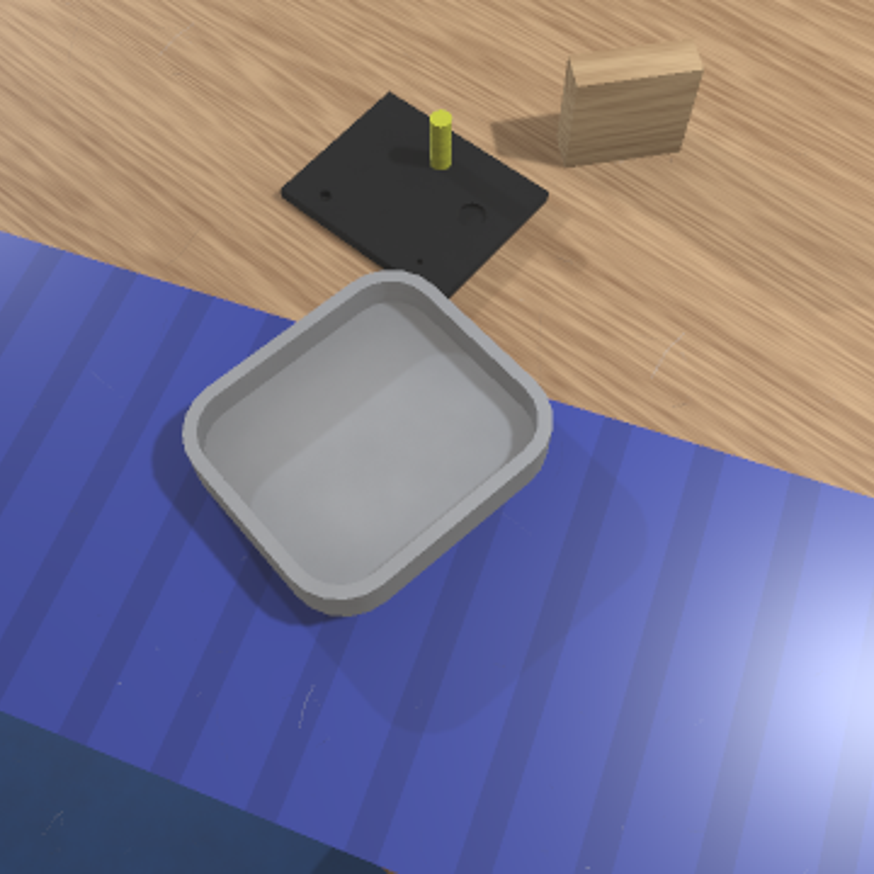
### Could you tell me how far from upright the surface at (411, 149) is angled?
90°

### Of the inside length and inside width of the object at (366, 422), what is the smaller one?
0.127 m

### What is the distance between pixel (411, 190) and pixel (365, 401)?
0.142 m

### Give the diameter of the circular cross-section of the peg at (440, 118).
0.013 m

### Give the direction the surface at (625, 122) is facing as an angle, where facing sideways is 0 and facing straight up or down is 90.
0°

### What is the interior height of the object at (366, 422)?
0.020 m

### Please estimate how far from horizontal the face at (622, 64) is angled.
0°

